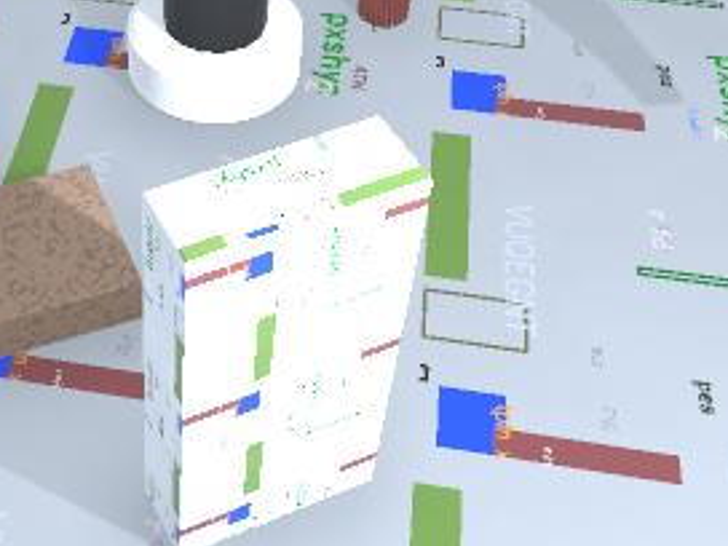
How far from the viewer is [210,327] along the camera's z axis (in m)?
0.438

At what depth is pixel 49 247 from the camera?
602mm

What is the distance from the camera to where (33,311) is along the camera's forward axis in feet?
1.898

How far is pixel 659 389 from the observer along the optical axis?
626 mm

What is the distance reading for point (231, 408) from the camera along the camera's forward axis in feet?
1.577

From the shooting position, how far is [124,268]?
1.965 ft

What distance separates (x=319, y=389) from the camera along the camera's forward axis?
50.2 cm
